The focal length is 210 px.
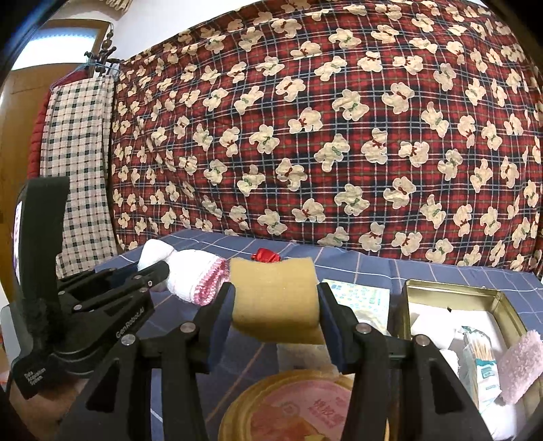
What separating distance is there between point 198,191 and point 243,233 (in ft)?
0.622

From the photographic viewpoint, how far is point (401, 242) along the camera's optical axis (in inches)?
16.68

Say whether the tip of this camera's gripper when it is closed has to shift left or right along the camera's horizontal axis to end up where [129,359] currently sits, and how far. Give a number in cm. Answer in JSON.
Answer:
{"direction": "left", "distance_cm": 5.3}

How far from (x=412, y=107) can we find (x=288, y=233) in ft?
1.394

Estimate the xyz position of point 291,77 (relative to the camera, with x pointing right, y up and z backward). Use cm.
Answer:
(4.1, 36.2, -38.5)

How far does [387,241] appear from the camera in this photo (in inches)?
17.19

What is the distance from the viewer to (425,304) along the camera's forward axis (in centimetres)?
24.2

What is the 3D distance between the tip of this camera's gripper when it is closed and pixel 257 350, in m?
0.130

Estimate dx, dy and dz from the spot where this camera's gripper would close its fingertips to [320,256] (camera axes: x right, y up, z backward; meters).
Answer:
(0.100, -0.015, -0.319)

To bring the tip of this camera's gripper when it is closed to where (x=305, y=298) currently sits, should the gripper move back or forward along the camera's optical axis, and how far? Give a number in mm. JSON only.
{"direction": "back", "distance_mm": 21}

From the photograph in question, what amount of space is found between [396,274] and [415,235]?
0.121 metres

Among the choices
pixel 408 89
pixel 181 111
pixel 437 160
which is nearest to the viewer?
pixel 408 89

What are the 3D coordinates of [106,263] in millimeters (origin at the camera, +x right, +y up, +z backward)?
(-411, -73, -387)

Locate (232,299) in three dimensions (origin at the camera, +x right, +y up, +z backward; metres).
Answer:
(-0.023, -0.035, -0.108)

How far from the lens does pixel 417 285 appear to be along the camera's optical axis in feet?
0.795

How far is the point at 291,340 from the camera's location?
122mm

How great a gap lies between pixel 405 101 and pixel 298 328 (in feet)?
1.515

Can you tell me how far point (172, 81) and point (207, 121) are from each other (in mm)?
277

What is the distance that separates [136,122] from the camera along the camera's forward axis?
61.8 cm

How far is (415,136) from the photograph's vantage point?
0.329 meters

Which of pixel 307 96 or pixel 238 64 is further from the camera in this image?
pixel 238 64

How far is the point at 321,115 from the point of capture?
1.262 ft

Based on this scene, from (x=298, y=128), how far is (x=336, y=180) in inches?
5.57

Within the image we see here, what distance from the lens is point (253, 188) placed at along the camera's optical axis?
1.655ft

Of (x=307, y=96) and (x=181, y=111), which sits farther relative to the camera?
(x=181, y=111)

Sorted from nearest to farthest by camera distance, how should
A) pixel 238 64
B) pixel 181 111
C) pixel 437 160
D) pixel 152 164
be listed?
pixel 437 160 → pixel 238 64 → pixel 181 111 → pixel 152 164

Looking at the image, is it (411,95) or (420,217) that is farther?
(420,217)
